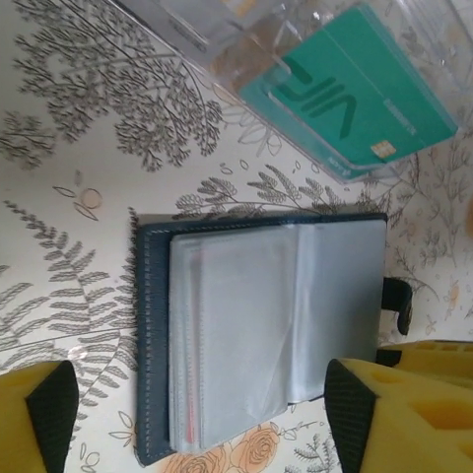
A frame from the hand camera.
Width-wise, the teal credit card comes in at 5.6 cm.
